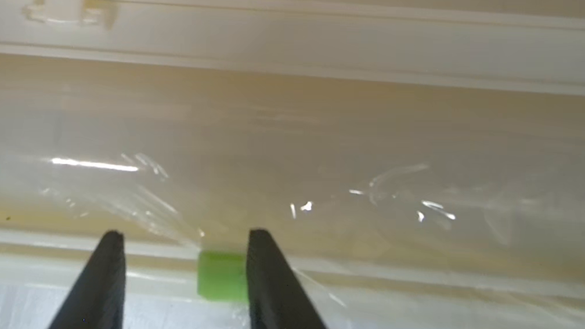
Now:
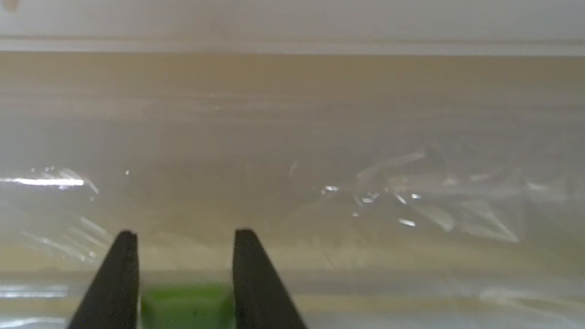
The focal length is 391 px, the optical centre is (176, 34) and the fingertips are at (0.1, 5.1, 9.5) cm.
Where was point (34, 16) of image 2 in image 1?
[124, 35]
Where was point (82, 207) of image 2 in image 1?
[153, 186]
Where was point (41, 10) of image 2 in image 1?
[129, 31]
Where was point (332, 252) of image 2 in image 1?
[350, 241]
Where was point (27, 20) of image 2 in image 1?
[119, 38]
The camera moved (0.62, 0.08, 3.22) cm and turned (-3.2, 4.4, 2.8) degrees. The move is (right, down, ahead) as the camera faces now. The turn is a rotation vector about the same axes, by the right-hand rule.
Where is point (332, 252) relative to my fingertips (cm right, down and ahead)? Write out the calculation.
In image 1: (350, 241)
Lens distortion: small
Corrected for the turn = (350, 241) rotated by (3.2, -4.4, -2.8) degrees = (320, 201)
Parallax in y = 201 - 252 = -51 px
Pixels from centre = 201 - 34 = 167 px
Depth = (focal length * move down - pixels from centre * move ahead) / parallax = (391 * 0.08 - 167 * 3.22) / (-51) = (31.28 - 537.74) / (-51) = -506.46 / (-51) = 9.9 cm
Right of the camera ~ 4.0 cm
Down from the camera ~ 5.2 cm
Offset = (right, down, depth) - fingertips = (4.0, 5.2, 9.9) - (0.1, 5.1, 9.5) = (3.9, 0.1, 0.4) cm
Between the fingers? maybe
